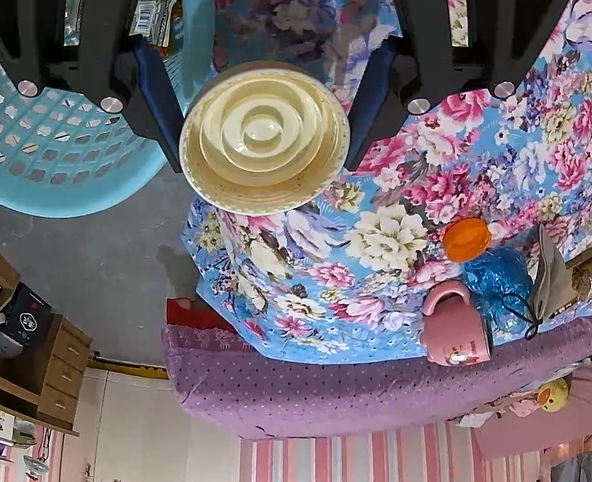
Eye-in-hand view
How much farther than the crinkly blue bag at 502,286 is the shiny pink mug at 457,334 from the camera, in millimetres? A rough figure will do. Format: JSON {"estimate_mm": 36}
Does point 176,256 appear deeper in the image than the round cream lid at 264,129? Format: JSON {"estimate": true}
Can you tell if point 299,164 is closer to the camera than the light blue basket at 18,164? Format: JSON {"estimate": true}
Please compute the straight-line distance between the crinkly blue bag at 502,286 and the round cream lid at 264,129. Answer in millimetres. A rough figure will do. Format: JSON {"estimate_mm": 241}
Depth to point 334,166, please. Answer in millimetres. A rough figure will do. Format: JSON {"estimate_mm": 109}
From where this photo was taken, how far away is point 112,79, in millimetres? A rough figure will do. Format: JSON {"estimate_mm": 60}
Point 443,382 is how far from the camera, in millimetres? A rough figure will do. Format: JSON {"estimate_mm": 860}
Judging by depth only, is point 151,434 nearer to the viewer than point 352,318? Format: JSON {"estimate": false}
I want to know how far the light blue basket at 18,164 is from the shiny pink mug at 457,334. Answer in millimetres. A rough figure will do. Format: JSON {"estimate_mm": 421}
